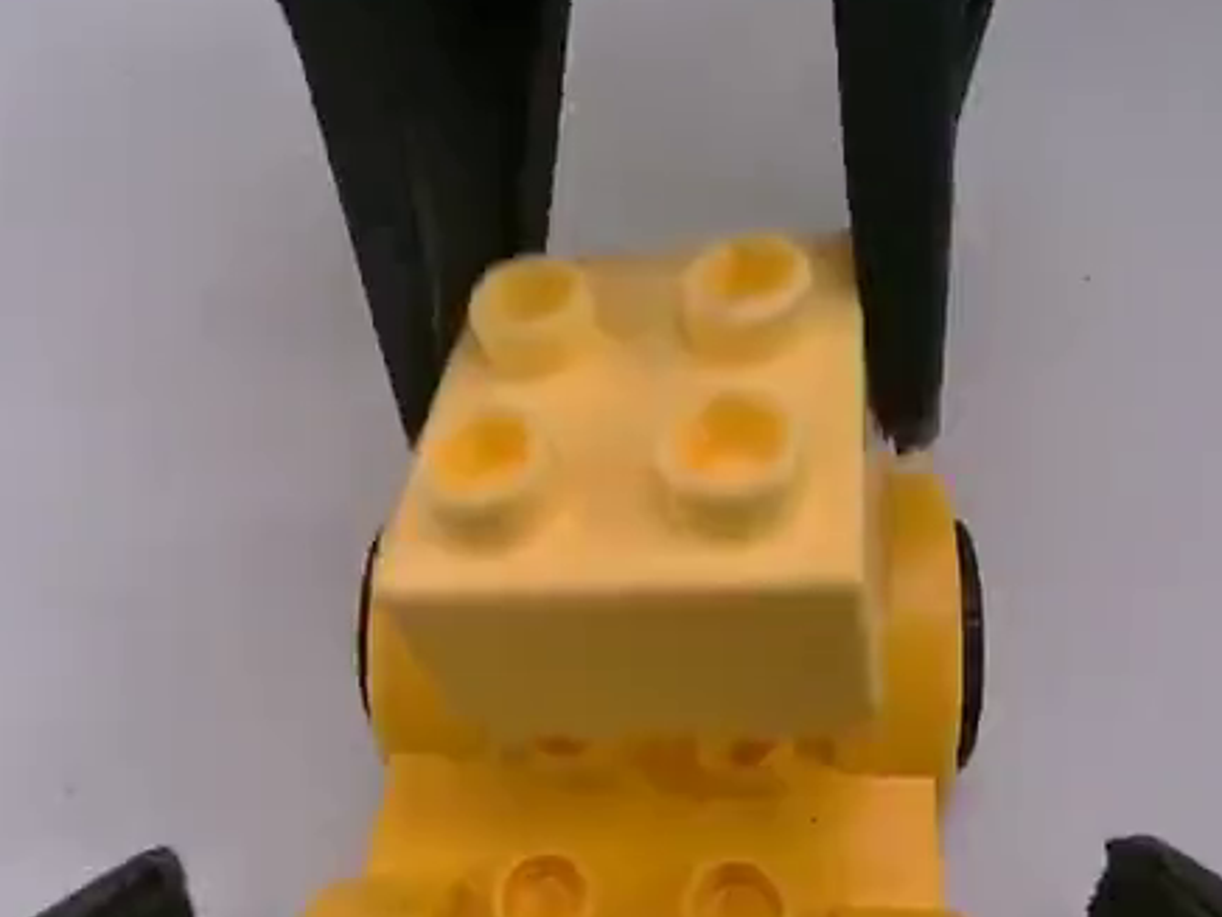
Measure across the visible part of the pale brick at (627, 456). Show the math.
Real size ≈ 4.3 cm
Opposite edges: (622, 257), (636, 736)
Apparent size = √((636 - 622)² + (736 - 257)²) = 479 px
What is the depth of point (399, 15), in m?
0.091
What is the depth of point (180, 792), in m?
0.128
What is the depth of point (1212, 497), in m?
0.145
